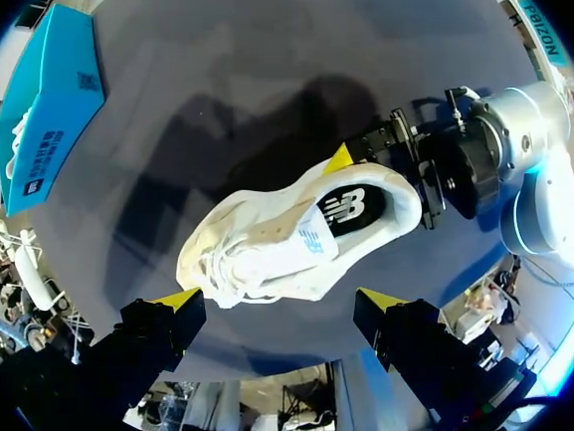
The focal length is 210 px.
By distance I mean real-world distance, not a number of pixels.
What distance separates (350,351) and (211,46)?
0.575 meters

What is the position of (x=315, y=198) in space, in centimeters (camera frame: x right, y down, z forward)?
(2.3, -1.3, 16.4)

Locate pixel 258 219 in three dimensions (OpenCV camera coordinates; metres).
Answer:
(-0.026, 0.004, 0.186)

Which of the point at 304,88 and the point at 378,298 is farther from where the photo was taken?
the point at 304,88

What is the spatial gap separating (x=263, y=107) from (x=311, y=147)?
3.02 inches

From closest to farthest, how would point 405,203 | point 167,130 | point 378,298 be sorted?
1. point 378,298
2. point 405,203
3. point 167,130

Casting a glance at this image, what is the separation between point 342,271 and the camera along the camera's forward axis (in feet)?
0.593

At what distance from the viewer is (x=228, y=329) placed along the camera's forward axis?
33.3 centimetres

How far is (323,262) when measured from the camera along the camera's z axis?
0.185m

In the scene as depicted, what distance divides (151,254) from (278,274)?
22.8 centimetres

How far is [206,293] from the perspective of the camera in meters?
0.213

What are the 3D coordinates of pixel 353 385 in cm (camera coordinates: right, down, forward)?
(23.1, 57.7, 51.2)

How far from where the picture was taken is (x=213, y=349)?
1.171ft

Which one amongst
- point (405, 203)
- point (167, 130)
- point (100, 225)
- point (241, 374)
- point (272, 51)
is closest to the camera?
point (405, 203)

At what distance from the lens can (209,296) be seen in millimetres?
212

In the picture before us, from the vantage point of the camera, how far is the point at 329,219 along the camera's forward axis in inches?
8.88

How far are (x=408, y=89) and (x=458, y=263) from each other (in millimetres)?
316

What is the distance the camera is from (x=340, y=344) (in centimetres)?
34.6

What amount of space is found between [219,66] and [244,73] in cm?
3.6

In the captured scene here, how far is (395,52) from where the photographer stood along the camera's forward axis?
194 millimetres

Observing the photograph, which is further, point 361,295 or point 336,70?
point 336,70

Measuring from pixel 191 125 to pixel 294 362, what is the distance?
46.5cm
